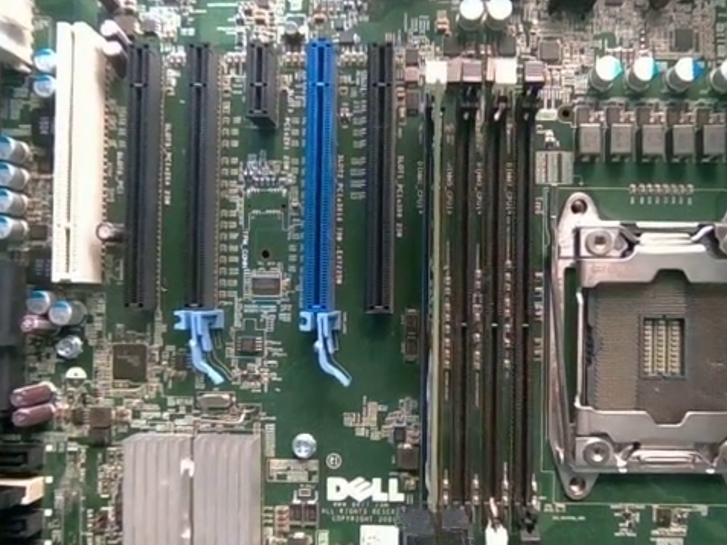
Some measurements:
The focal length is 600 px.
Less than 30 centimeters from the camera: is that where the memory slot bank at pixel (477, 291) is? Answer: Yes.
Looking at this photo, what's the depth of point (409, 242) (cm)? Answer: 20.8 centimeters.
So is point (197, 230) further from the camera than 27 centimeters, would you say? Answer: No.
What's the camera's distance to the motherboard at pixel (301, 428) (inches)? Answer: 8.2 inches.
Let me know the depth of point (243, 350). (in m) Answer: 0.210 meters.
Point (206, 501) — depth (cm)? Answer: 20.1 centimeters.
